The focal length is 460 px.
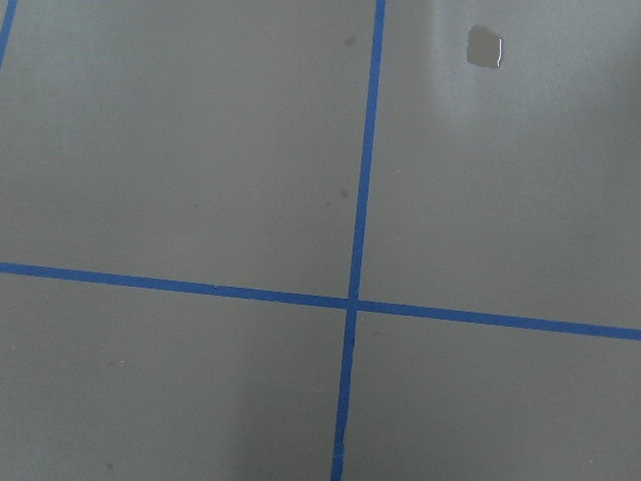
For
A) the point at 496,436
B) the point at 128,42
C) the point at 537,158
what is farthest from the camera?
the point at 128,42

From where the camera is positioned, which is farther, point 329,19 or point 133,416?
point 329,19

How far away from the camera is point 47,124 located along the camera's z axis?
482mm

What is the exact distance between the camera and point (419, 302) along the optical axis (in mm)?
445

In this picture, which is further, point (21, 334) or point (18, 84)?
point (18, 84)

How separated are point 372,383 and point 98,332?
26.6 centimetres

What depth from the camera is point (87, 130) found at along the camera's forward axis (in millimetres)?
480

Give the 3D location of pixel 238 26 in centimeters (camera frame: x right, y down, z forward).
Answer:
(-8.7, -23.0, 49.5)

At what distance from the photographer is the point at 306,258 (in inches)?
17.89

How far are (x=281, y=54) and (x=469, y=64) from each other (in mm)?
195

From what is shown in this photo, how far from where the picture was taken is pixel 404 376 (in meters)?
0.43

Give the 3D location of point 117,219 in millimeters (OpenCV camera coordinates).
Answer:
(-203, -23, 464)

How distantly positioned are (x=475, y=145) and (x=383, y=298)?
0.590 feet

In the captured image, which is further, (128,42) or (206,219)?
(128,42)

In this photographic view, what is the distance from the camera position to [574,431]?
0.42 metres

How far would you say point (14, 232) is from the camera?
465 millimetres

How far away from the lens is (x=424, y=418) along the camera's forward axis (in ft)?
1.41

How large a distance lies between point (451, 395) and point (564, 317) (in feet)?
0.43

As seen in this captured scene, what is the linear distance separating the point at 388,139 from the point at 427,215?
0.09 metres

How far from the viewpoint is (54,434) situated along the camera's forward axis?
433 millimetres

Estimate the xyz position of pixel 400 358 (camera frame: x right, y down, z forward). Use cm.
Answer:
(7.5, 10.9, 43.7)

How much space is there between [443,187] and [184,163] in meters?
0.26

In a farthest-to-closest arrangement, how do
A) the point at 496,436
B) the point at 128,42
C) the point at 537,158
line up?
the point at 128,42
the point at 537,158
the point at 496,436
